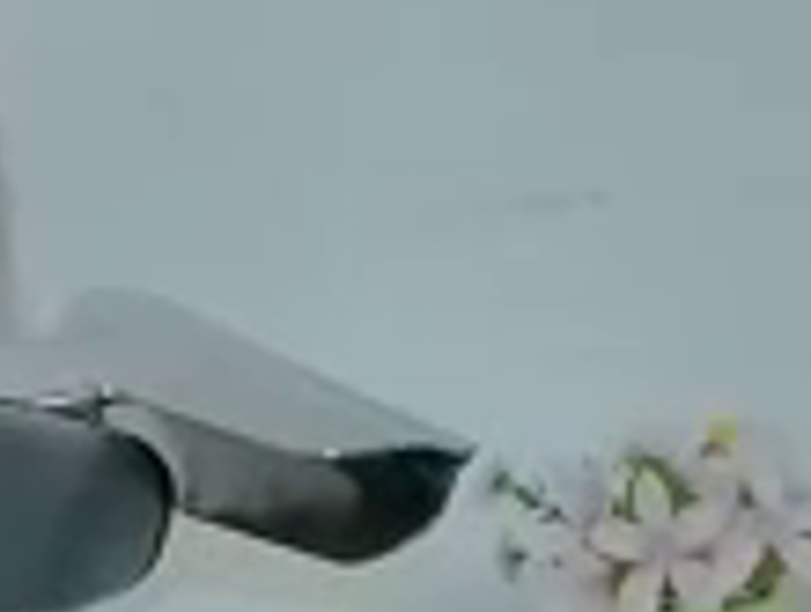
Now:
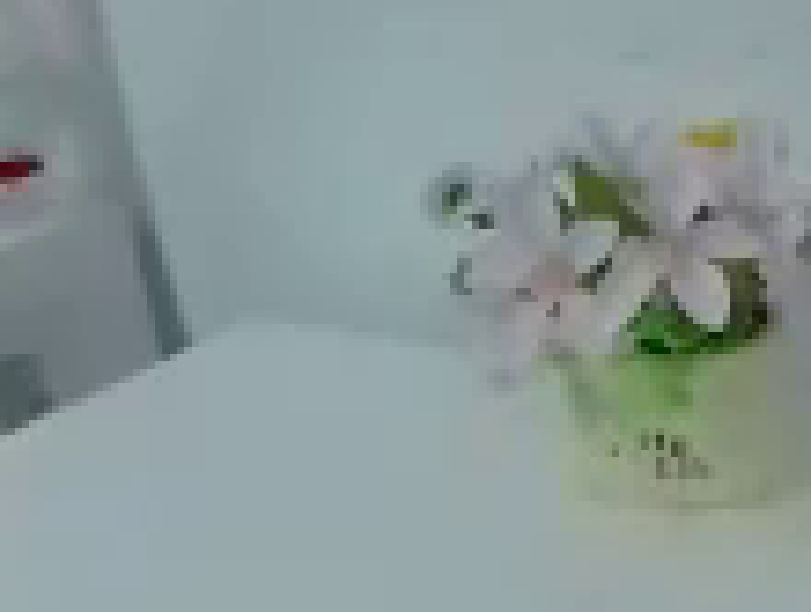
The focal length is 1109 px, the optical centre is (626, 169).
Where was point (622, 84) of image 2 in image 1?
[595, 388]
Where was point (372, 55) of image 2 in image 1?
[339, 345]
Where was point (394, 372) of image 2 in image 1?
out of view
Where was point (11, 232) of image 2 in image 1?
out of view
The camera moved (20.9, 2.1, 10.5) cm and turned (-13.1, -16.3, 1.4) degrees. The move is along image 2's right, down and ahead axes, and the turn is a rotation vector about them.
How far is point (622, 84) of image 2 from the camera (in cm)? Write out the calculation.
Same point in image 1: (595, 388)
Lens distortion: small
With the camera's turn undone = (595, 388) rotated by (13.1, 16.3, -1.4) degrees = (918, 130)
Shift in x = 918 - 622 = 296 px
Pixels from centre = 918 - 626 = 292 px
Depth = (focal length · move right - pixels from centre · move ahead) / shift = (1109 · 20.9 - 292 · 10.5) / 296 = (23178.1 - 3066) / 296 = 20112.1 / 296 = 67.9 cm
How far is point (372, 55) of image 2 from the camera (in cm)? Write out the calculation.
Same point in image 1: (339, 345)
Lens distortion: small
With the camera's turn undone = (339, 345) rotated by (13.1, 16.3, -1.4) degrees = (664, 90)
Shift in x = 664 - 372 = 292 px
Pixels from centre = 664 - 626 = 38 px
Depth = (focal length · move right - pixels from centre · move ahead) / shift = (1109 · 20.9 - 38 · 10.5) / 292 = (23178.1 - 399) / 292 = 22779.1 / 292 = 78.0 cm
